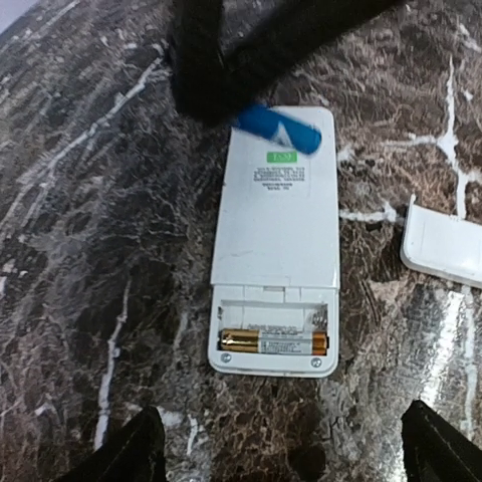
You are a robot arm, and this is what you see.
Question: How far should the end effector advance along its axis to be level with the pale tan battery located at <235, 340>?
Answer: Something like 0.045 m.

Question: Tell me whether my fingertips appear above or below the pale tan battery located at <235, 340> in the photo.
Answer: The fingertips appear below the pale tan battery located at <235, 340> in the photo.

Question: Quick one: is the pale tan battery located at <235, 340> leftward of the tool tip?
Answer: Yes

